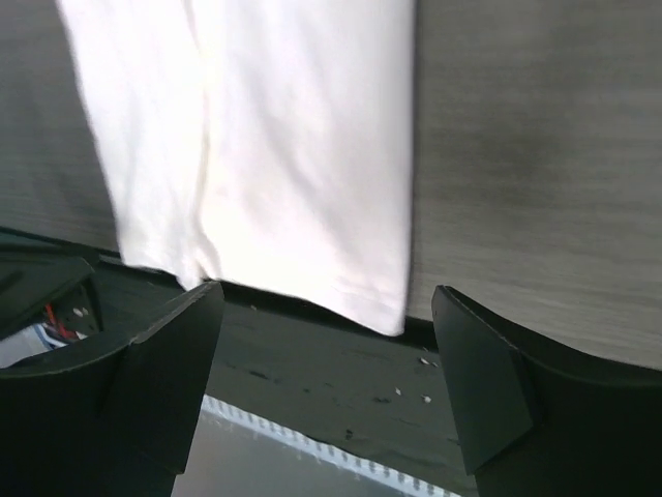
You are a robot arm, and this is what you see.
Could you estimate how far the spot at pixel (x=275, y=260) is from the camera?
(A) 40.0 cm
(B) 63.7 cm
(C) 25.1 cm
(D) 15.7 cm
C
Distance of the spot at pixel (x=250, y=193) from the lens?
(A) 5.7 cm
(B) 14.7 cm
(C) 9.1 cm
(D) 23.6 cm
D
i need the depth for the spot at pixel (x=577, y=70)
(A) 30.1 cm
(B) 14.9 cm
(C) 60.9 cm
B
